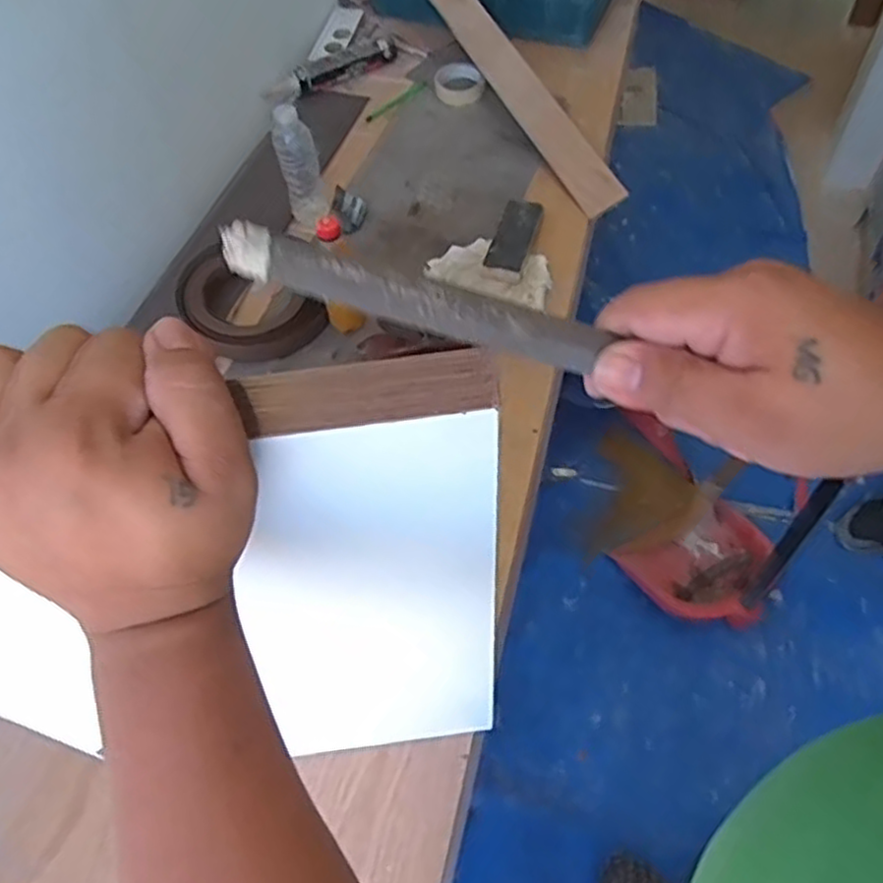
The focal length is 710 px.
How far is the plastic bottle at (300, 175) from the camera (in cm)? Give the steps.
Endpoints: (279, 104), (313, 229)
Real size ≈ 20.0 cm
Apparent size = sqrt((313 - 279)^2 + (229 - 104)^2) = 130 px
Depth = focal length * real size / apparent size = 710 * 20.0 / 130 = 109.2 cm
